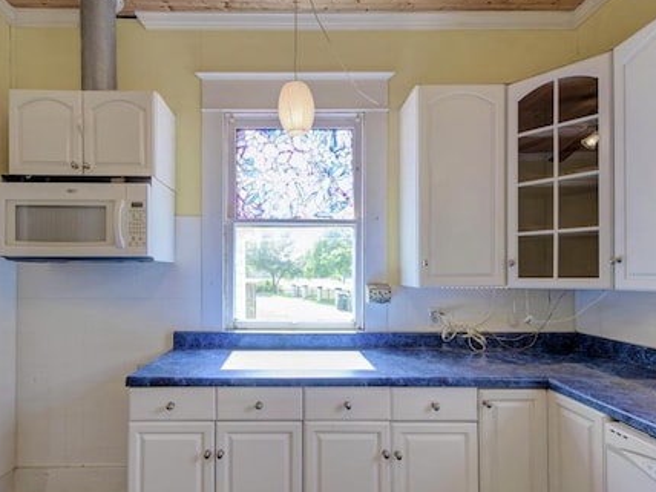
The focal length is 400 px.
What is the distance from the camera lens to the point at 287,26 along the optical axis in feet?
7.72

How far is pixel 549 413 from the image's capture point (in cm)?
170

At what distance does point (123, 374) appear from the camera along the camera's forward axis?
213 cm

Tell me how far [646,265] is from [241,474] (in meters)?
1.77

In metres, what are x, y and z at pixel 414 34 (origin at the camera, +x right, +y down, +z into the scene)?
(0.48, -1.20, 2.44)

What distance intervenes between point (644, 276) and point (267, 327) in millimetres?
1716

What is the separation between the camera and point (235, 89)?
7.55ft

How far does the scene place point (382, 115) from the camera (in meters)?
2.39

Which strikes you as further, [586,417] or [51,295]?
[51,295]

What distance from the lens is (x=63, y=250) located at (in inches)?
69.7

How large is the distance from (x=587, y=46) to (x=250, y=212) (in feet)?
6.85

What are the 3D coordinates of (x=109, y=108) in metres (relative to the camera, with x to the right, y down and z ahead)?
(-1.06, -0.66, 1.89)

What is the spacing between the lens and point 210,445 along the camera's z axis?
1560 millimetres

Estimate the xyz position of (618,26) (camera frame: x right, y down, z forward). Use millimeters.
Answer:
(1438, -1091, 2235)

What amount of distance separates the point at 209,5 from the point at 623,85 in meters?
2.01

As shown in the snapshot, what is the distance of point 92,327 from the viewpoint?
2139 millimetres

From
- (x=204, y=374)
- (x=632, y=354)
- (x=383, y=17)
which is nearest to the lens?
(x=204, y=374)

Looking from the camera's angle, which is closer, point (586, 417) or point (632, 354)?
point (586, 417)

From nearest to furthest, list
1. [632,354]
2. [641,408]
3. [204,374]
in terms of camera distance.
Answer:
[641,408], [204,374], [632,354]

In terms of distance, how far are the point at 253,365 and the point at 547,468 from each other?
4.29 feet

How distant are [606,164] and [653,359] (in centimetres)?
89

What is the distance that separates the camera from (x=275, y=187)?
236 cm

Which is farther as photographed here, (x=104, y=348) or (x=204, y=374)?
(x=104, y=348)
